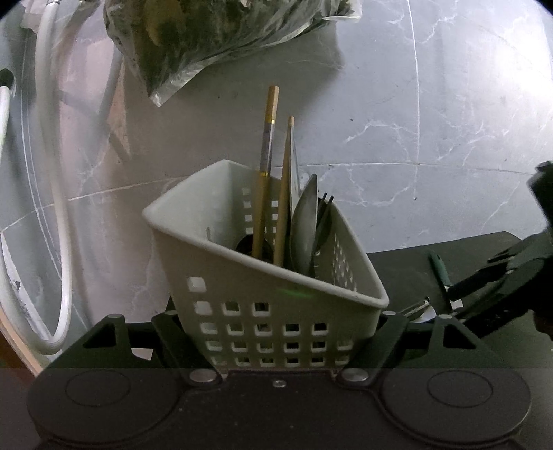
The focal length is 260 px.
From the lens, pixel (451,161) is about 34.0 centimetres away.
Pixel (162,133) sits 33.2 centimetres from the camera.
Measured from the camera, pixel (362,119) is 32.2 centimetres away.
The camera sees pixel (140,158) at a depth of 34.7 centimetres.
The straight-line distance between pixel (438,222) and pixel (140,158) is 50.7 centimetres.
